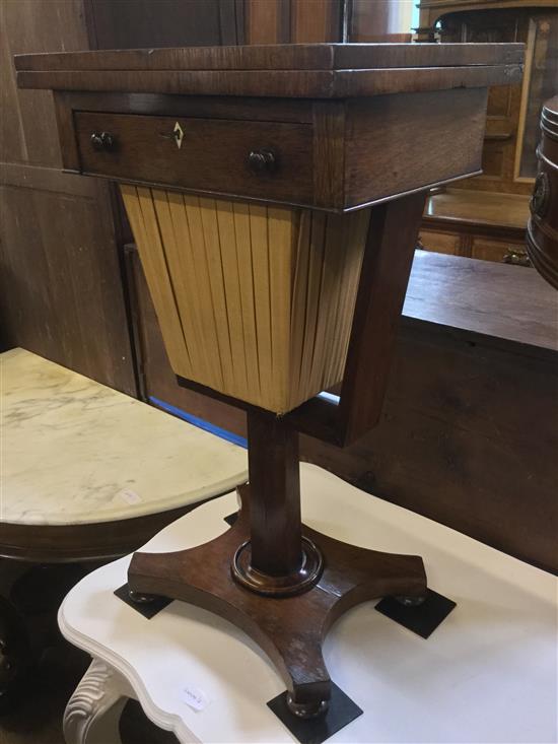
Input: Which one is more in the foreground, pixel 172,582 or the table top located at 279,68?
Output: table top located at 279,68
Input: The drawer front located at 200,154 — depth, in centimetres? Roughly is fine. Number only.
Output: 113
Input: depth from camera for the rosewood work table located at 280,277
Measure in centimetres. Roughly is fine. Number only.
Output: 116
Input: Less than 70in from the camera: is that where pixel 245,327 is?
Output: Yes
